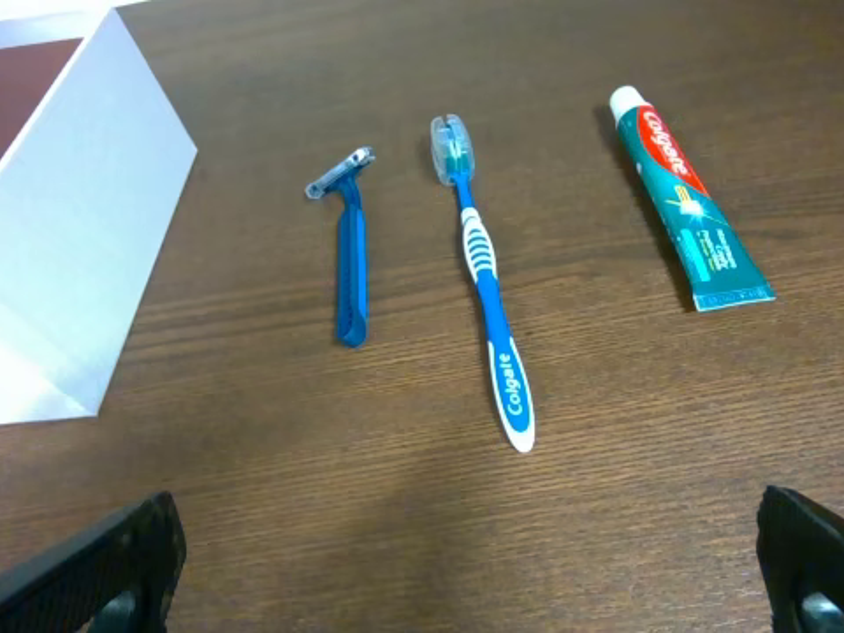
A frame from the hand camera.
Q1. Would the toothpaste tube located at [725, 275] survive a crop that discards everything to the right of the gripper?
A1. no

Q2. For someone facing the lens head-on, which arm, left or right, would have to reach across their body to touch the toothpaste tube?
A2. right

